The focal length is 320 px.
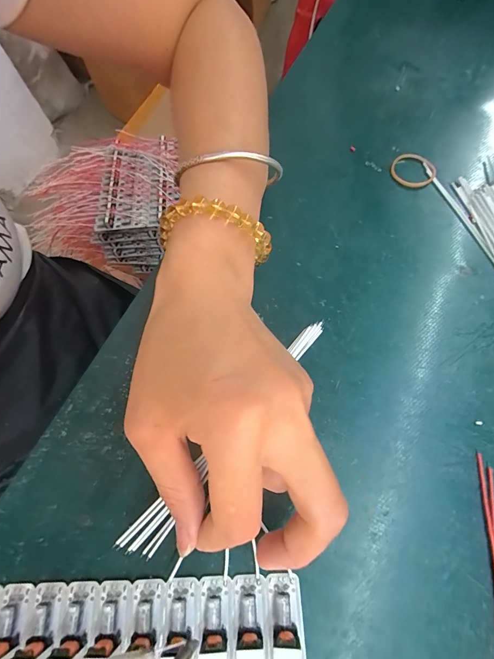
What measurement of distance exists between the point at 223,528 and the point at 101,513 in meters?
0.08

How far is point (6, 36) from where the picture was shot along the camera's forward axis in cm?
25.2

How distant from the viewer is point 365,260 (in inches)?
7.94

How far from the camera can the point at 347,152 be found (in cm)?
23.7

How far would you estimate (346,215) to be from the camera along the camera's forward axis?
214 millimetres

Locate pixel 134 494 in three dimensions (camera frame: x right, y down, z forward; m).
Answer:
(-0.056, 0.083, 0.160)

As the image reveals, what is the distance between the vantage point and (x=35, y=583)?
5.76 inches

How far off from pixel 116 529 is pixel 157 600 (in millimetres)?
36

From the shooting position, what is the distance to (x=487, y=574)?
142 mm

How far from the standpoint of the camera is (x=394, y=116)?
0.798ft

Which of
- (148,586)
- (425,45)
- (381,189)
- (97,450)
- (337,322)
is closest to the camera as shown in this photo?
(148,586)

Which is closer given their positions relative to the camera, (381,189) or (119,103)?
(381,189)

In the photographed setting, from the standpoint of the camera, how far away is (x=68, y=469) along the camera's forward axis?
164 millimetres

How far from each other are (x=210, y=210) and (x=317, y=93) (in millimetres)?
191

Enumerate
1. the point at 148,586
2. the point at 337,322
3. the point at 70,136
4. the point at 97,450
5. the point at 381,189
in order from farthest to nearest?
the point at 70,136
the point at 381,189
the point at 337,322
the point at 97,450
the point at 148,586

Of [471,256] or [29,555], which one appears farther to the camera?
[471,256]

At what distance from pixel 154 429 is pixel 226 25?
241mm

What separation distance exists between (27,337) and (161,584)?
242 millimetres

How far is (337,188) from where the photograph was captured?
225 mm

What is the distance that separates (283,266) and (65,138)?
27.5cm

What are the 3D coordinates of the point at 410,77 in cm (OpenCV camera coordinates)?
(13.1, -20.3, 26.0)

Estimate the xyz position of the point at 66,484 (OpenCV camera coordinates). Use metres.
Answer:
(-0.092, 0.079, 0.162)

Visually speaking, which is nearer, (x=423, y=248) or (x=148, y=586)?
(x=148, y=586)
